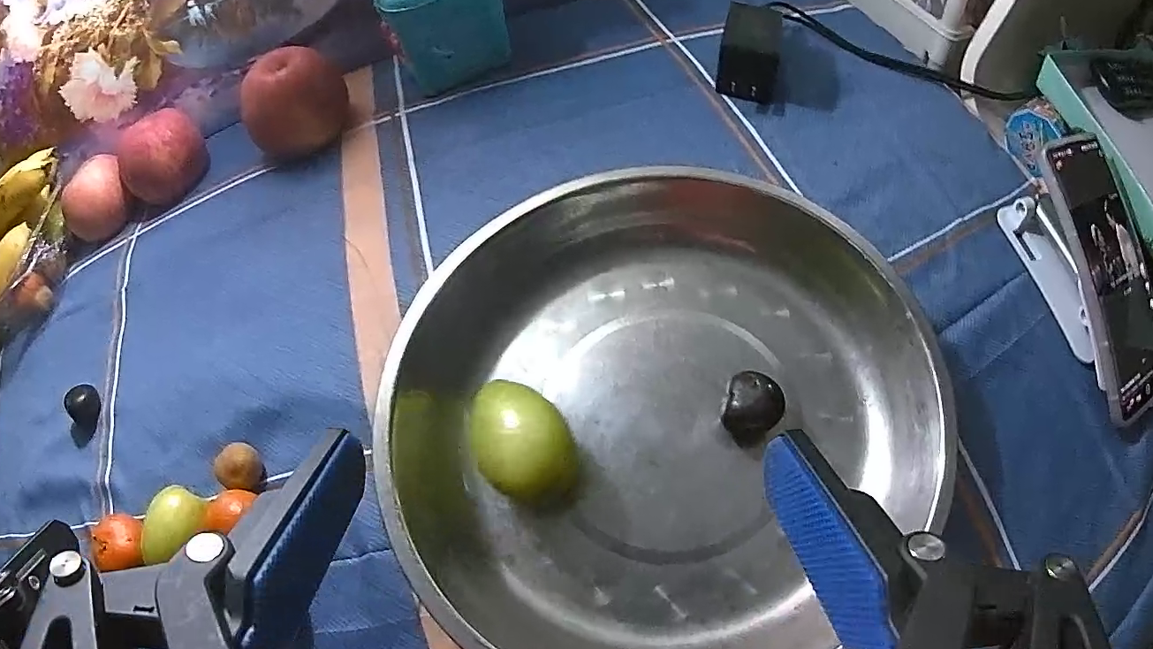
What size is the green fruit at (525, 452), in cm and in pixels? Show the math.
Real size: about 5.0 cm
Edge pixels: (494, 380), (546, 500)
Size in pixels = sqrt((546 - 494)^2 + (500 - 380)^2) = 131 px
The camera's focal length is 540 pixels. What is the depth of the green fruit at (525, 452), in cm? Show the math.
Depth = focal length * real size / size in pixels = 540 * 5.0 / 131 = 20.6 cm
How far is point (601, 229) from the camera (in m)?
0.260
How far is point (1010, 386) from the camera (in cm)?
20.1
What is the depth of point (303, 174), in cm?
32.9
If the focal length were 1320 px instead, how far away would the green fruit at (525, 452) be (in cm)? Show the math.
Depth = focal length * real size / size in pixels = 1320 * 5.0 / 131 = 50.4 cm
